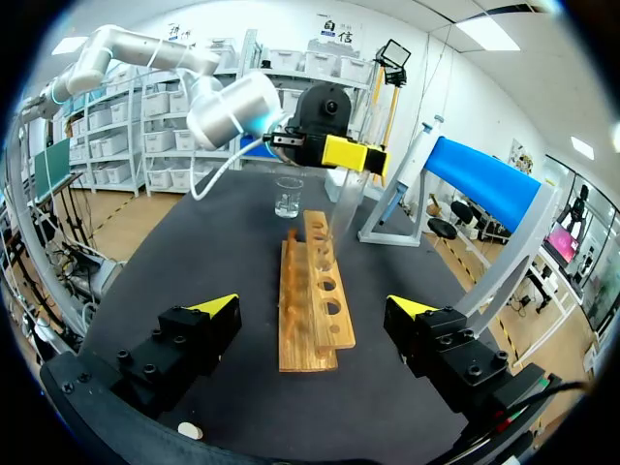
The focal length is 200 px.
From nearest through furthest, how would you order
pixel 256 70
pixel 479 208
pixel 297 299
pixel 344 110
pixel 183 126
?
pixel 344 110 → pixel 297 299 → pixel 256 70 → pixel 183 126 → pixel 479 208

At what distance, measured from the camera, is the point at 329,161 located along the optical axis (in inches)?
6.68

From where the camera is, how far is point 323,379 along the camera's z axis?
192 mm

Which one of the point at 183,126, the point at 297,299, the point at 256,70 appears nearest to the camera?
the point at 297,299

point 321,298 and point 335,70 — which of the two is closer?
point 321,298

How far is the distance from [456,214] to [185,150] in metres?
2.787

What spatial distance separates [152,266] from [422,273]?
531mm

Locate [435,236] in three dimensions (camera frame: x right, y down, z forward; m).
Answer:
(1.442, 0.120, 2.131)

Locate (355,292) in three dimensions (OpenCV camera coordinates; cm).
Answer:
(6.8, 10.8, 32.3)

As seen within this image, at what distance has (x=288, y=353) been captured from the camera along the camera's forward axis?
0.204 meters

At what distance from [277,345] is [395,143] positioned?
2.604 meters

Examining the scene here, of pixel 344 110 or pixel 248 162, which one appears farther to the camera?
pixel 248 162

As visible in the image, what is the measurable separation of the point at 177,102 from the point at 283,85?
3.647 ft

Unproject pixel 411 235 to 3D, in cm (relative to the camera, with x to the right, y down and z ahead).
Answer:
(24.5, 2.3, 47.7)

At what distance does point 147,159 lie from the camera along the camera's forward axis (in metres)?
1.681

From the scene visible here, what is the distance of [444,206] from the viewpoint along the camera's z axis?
2306mm

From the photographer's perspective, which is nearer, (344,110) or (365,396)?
(365,396)

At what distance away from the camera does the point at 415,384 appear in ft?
0.602

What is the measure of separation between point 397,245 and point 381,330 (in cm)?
25.0

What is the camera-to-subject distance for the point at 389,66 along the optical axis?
1294 mm

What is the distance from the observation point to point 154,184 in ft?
5.876

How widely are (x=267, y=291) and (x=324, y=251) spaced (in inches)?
5.19

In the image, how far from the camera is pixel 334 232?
0.209 metres
